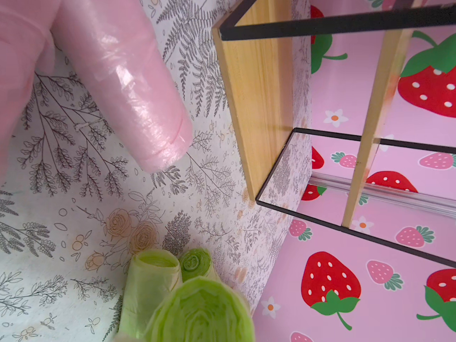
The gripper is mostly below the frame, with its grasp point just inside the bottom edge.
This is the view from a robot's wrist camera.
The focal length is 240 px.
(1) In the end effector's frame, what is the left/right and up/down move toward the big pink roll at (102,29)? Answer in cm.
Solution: 5.4 centimetres to the left, 11.0 centimetres up
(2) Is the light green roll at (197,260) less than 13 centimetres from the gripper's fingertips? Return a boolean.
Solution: false
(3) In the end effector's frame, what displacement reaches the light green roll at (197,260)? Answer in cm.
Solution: 0.6 centimetres to the left, 11.0 centimetres down, 18.6 centimetres forward
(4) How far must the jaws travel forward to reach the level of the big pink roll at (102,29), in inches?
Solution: about 3.7 inches
